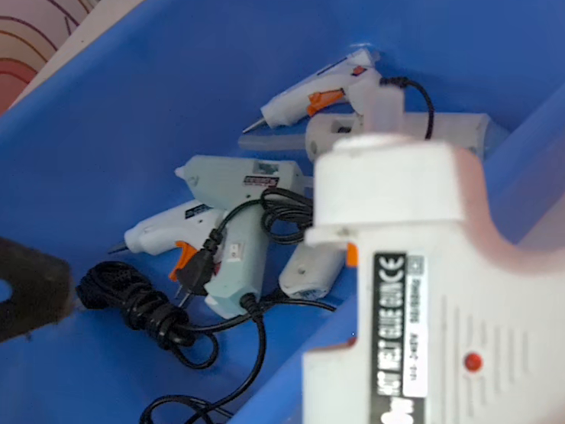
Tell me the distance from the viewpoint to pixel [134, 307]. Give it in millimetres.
Approximately 413 mm
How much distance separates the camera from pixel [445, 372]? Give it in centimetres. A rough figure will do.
Approximately 8 cm
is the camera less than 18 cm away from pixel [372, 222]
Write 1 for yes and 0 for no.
1
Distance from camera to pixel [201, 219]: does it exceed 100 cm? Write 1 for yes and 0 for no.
0
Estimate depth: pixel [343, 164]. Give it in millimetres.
Approximately 96 mm
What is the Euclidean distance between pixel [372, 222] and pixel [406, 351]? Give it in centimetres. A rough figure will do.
Approximately 2 cm
